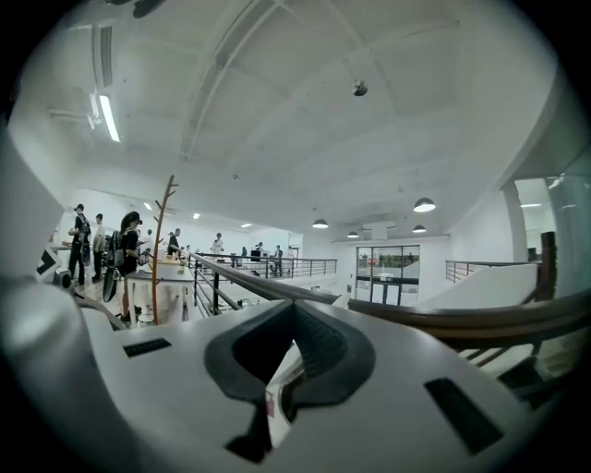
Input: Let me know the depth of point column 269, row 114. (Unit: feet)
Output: 7.1 feet
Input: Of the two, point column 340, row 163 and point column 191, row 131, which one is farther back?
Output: Point column 340, row 163
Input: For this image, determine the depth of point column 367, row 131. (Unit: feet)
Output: 7.5 feet
